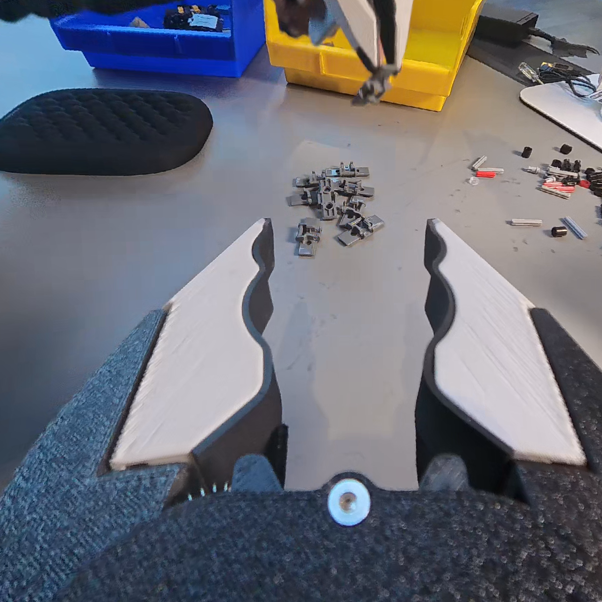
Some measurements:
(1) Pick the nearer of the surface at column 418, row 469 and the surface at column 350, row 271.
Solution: the surface at column 418, row 469
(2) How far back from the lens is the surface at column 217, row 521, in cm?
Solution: roughly 5.5 cm
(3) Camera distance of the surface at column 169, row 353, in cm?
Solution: roughly 8.5 cm
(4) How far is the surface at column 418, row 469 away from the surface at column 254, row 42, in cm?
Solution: roughly 51.7 cm
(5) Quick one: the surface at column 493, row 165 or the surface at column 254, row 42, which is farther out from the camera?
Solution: the surface at column 254, row 42
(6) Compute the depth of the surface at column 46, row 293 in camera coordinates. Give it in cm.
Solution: roughly 26.3 cm
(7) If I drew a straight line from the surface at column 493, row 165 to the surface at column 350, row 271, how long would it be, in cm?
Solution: roughly 18.7 cm
